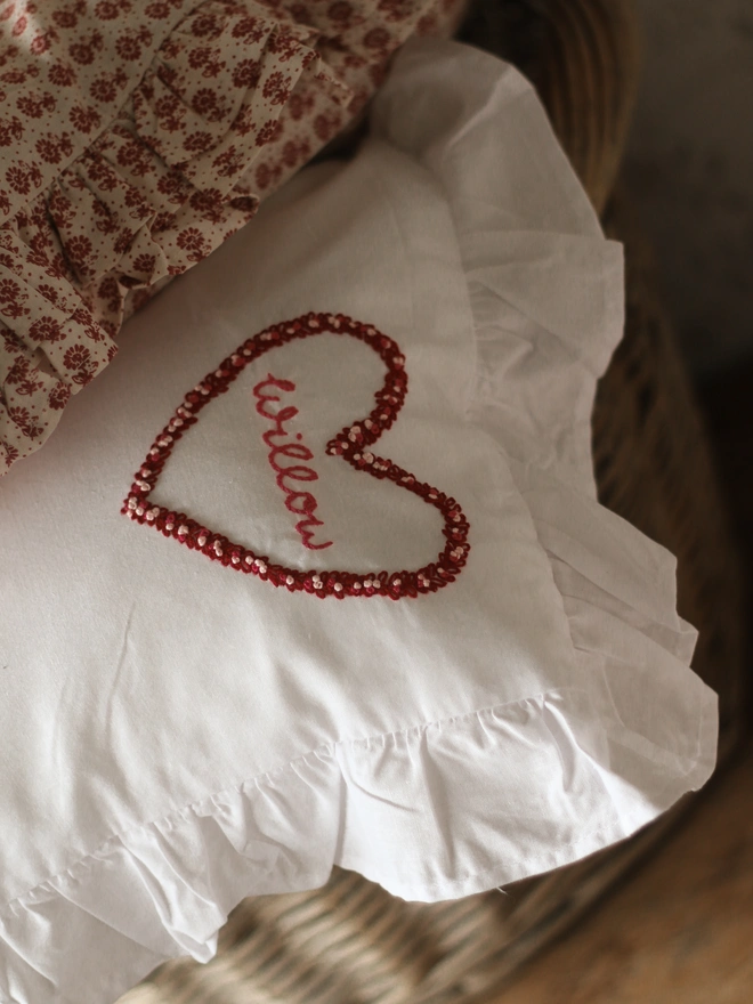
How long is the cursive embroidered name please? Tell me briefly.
close to 7.3 cm
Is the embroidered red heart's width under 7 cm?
No
